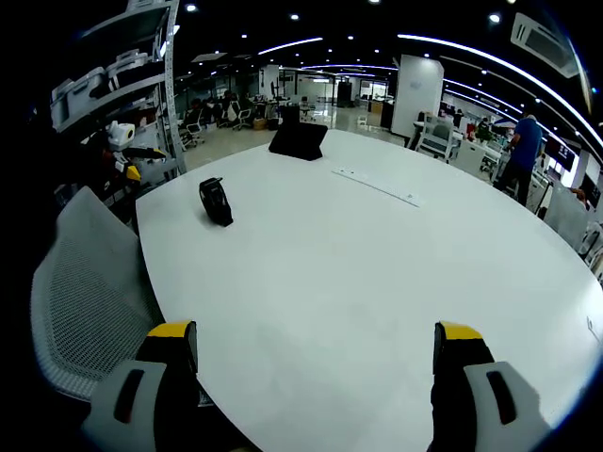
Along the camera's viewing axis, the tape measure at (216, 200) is 0.38 m out.
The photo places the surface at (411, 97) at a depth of 4.09 m.
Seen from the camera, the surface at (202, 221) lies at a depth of 0.42 m.
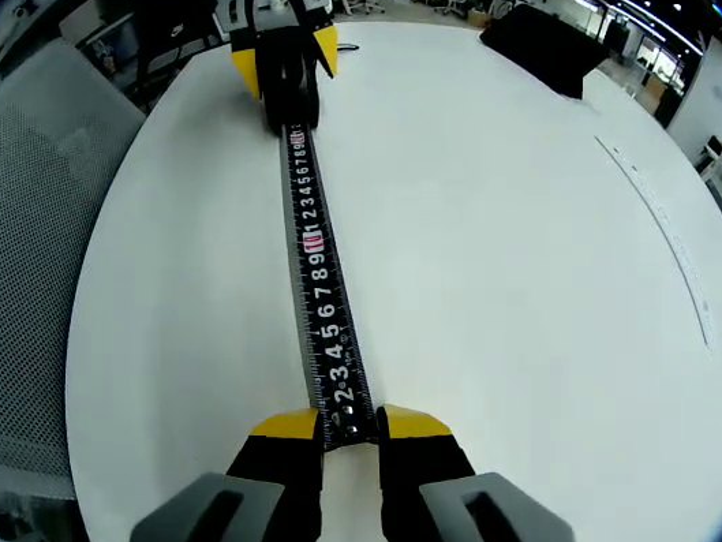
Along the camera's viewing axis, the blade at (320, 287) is 0.15 m out.
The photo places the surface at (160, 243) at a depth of 0.17 m.
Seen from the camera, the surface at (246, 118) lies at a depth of 0.24 m.
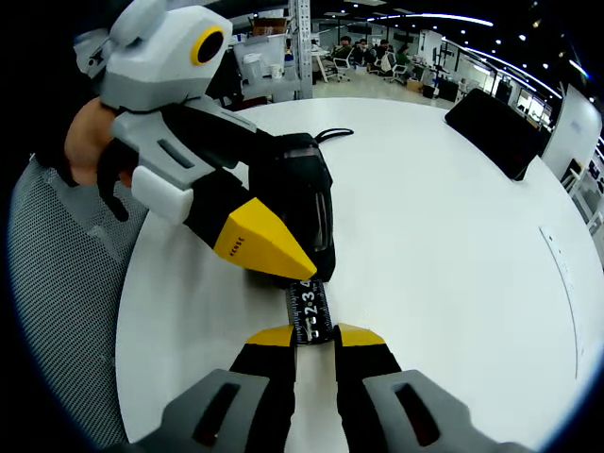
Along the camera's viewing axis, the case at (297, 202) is 0.10 m out.
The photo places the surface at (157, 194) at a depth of 0.07 m.
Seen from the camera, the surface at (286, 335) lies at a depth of 0.09 m.
